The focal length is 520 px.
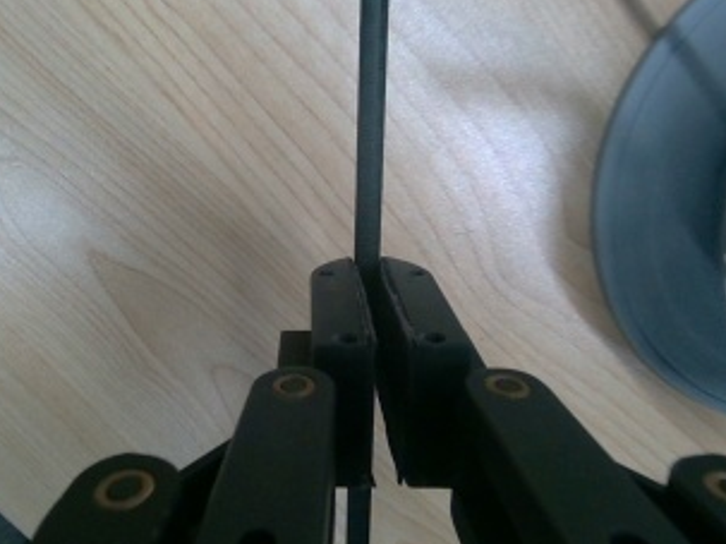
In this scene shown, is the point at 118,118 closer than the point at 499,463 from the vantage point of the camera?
No

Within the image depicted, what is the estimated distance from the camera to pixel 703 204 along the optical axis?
0.567 ft

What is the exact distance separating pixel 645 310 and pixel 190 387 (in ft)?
0.513

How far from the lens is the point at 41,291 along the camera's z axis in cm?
17.0

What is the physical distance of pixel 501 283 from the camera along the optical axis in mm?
178

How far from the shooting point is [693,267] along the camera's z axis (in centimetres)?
17.7

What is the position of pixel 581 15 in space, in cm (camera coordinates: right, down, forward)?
(6.5, -7.7, 16.2)

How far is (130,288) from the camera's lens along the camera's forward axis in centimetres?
17.1

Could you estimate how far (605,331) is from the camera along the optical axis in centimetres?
18.3

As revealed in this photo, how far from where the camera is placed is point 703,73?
164 millimetres

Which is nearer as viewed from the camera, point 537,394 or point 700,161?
point 537,394

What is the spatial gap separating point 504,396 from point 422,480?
0.021m

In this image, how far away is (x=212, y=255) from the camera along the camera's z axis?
0.171m

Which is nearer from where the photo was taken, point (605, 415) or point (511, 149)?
point (511, 149)

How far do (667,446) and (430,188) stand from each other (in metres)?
0.127

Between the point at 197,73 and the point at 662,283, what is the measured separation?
0.538ft

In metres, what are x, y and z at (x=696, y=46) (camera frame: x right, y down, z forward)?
(0.098, -0.067, 0.162)

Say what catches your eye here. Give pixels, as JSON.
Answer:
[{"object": "rod", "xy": [370, 130]}]
